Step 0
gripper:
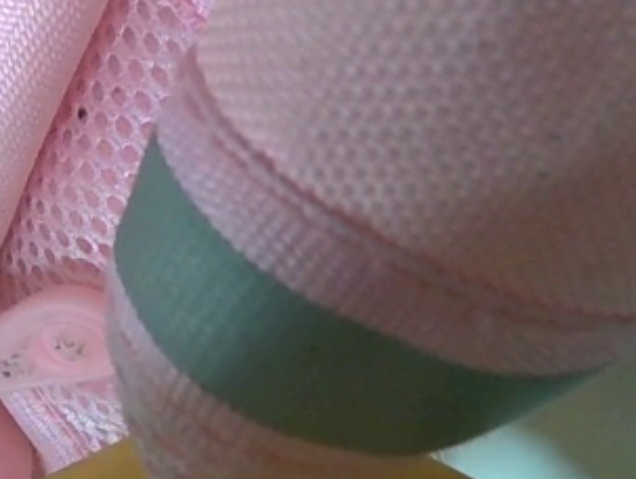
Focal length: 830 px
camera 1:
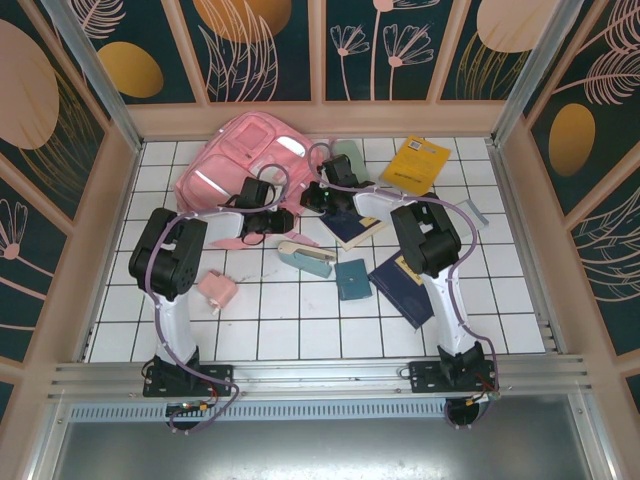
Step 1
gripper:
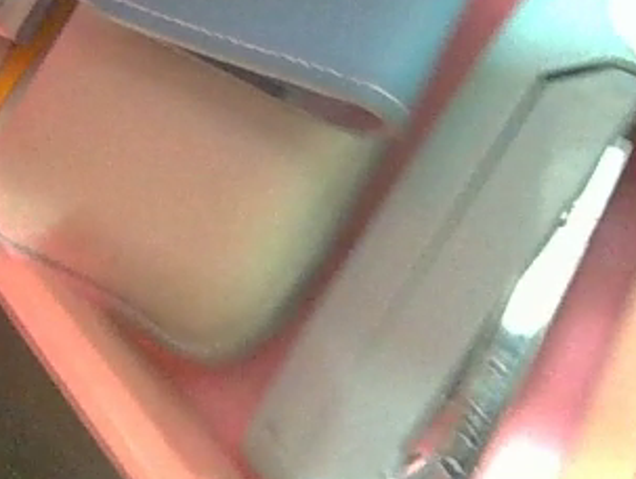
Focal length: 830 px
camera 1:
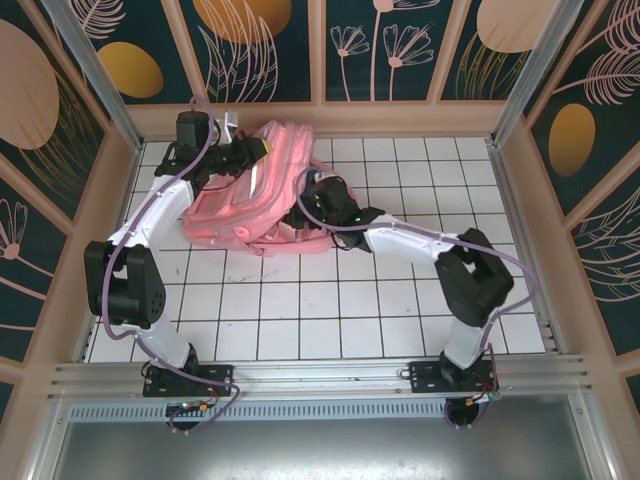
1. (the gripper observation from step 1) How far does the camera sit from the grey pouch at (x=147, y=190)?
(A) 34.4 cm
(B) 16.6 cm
B
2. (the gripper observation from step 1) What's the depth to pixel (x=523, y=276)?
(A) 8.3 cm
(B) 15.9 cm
B
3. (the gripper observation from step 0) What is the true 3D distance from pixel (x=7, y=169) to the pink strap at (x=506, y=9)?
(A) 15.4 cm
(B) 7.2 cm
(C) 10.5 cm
B
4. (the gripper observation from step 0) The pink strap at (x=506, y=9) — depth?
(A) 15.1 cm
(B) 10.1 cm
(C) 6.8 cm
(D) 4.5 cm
D
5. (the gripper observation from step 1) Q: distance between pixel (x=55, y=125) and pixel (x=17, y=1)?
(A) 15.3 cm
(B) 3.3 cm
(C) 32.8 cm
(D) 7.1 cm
B
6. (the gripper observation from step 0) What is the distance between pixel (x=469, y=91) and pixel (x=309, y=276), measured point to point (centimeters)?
1.5 cm.
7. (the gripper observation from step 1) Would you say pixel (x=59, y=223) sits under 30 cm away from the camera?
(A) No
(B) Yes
B
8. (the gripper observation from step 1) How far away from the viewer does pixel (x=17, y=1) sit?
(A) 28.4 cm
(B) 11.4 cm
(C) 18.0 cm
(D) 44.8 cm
C
